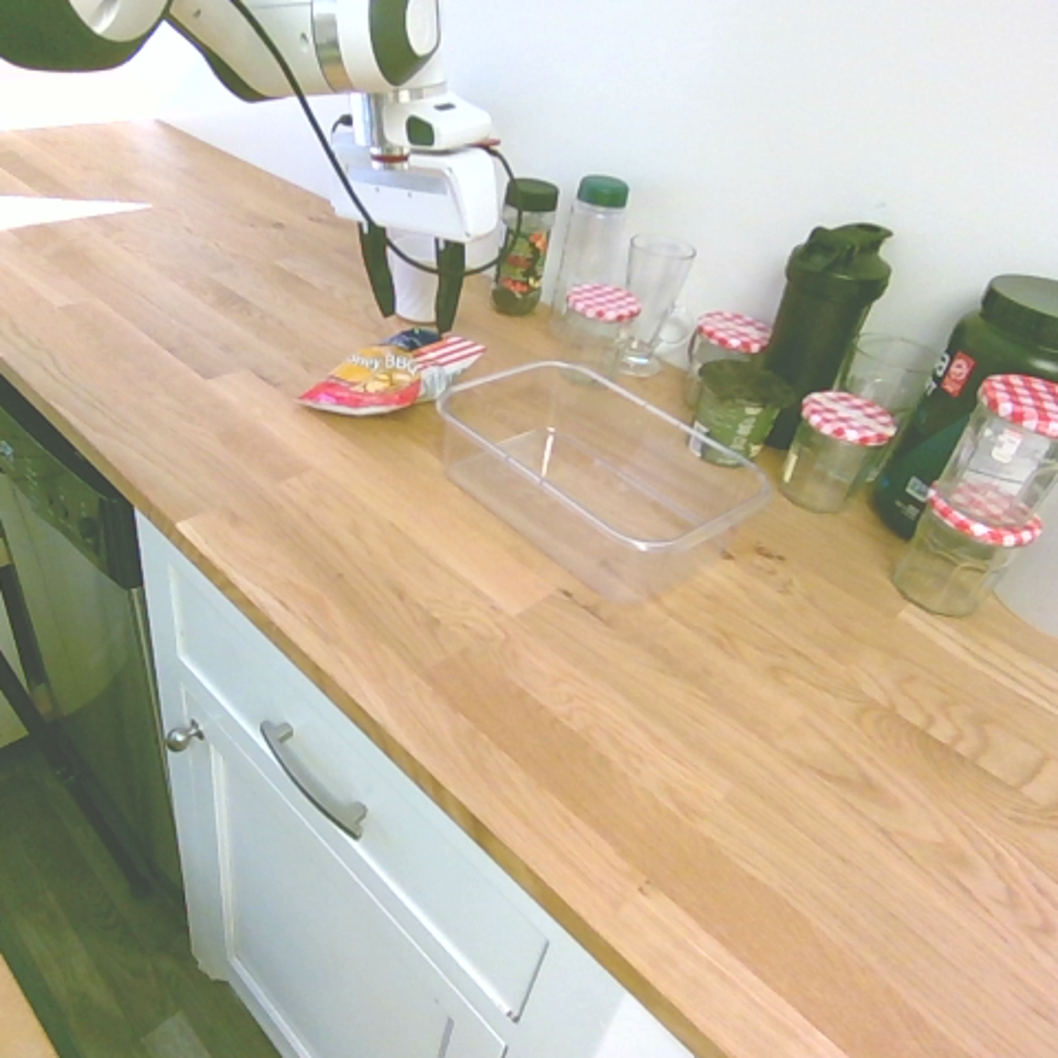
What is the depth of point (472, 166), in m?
0.736
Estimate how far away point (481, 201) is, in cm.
75.0
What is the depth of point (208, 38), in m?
0.631
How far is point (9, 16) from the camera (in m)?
0.300
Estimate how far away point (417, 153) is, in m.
0.747
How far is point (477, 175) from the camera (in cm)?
74.0
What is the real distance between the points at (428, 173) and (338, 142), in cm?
12.5
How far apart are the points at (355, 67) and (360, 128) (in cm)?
11.7
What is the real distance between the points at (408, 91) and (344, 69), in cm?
9.5
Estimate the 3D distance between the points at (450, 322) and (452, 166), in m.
0.161
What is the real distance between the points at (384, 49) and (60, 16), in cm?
38.9
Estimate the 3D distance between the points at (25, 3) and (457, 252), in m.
0.544
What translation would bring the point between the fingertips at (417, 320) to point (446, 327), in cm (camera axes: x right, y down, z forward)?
2.9, 1.5, -3.5
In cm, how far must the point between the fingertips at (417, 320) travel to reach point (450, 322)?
4.8
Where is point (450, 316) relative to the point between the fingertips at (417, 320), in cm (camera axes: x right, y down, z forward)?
3.3, 0.5, -3.9
